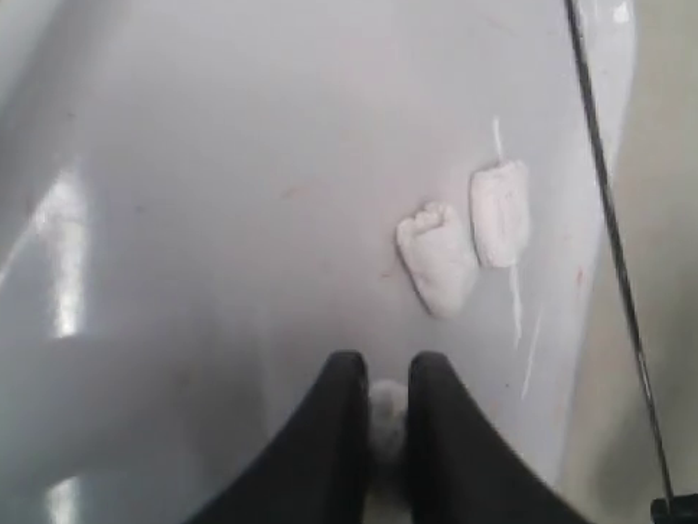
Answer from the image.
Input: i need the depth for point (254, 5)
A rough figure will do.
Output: 146 mm
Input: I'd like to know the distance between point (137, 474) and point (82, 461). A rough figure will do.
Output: 11 mm
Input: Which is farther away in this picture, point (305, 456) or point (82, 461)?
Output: point (82, 461)
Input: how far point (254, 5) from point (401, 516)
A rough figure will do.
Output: 103 mm
